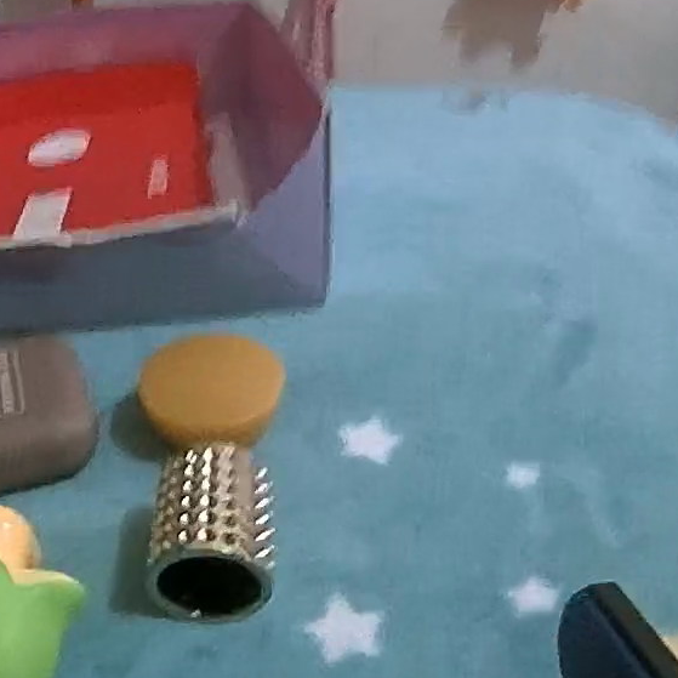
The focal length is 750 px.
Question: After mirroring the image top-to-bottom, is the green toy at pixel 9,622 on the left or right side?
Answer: Left

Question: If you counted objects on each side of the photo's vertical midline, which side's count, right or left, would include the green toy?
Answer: Left

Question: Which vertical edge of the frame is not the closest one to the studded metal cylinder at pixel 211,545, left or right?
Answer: Right

